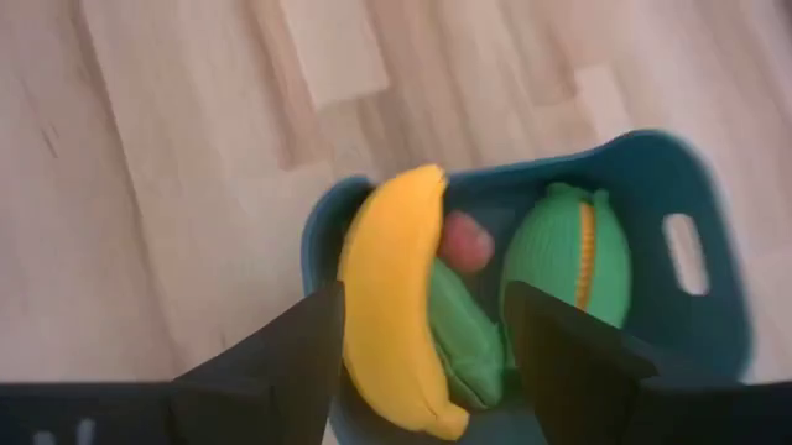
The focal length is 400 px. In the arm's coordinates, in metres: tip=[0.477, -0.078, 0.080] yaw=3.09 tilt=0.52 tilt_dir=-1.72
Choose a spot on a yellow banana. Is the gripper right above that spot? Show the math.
Yellow banana: at (391, 296)
Going straight down, the gripper lands at: (420, 292)
Offset right in the picture ≈ -0.010 m
Offset up in the picture ≈ -0.002 m
Picture right, in the arm's axes = (cos(yaw), sin(yaw)) = (cos(3.09), sin(3.09)) = (-0.999, 0.052)
Picture up, in the arm's axes = (-sin(yaw), cos(yaw)) = (-0.052, -0.999)
Move = offset right * picture right + offset up * picture up = -0.010 * (-0.999, 0.052) + (-0.002) * (-0.052, -0.999) = (0.010, 0.001) m
Target = tip + move = (0.477, -0.078) + (0.010, 0.001) = (0.487, -0.077) m
Distance to move = sqrt(0.010^2 + 0.001^2) = 0.010 m
Lined up (within 0.02 m)? 0.010 < 0.02, so yes
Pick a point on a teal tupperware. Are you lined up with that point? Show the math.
Teal tupperware: at (675, 162)
Going straight down, the gripper lands at: (420, 292)
Offset right in the picture ≈ 0.109 m
Offset up in the picture ≈ 0.054 m
Picture right, in the arm's axes = (cos(yaw), sin(yaw)) = (cos(3.09), sin(3.09)) = (-0.999, 0.052)
Picture up, in the arm's axes = (-sin(yaw), cos(yaw)) = (-0.052, -0.999)
Move = offset right * picture right + offset up * picture up = 0.109 * (-0.999, 0.052) + 0.054 * (-0.052, -0.999) = (-0.112, -0.048) m
Target = tip + move = (0.477, -0.078) + (-0.112, -0.048) = (0.365, -0.126) m
Distance to move = sqrt((-0.112)^2 + (-0.048)^2) = 0.122 m
Lined up (within 0.02 m)? 0.122 >= 0.02, so no
